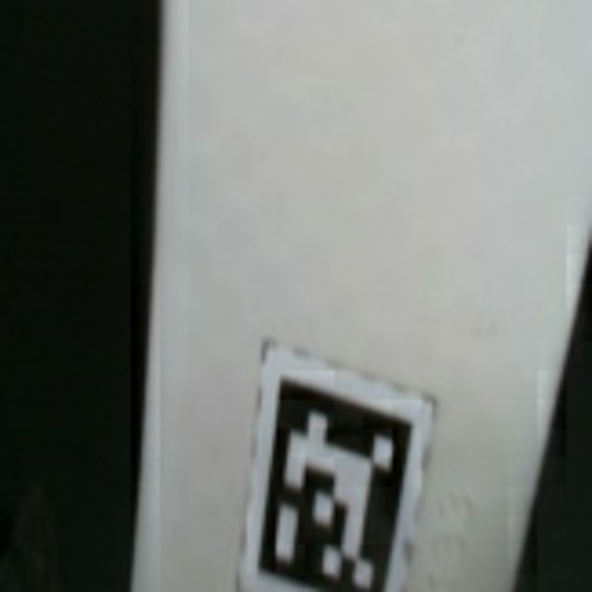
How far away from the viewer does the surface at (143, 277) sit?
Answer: 0.258 metres.
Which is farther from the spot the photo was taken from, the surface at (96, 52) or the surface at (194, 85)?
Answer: The surface at (96, 52).
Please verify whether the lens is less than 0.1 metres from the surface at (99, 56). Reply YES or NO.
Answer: NO.
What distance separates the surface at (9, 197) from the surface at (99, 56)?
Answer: 0.056 metres.
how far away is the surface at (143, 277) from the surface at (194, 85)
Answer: 0.186 metres.
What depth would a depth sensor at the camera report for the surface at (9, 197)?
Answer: 0.254 metres.
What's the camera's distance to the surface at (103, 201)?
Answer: 0.251 metres.
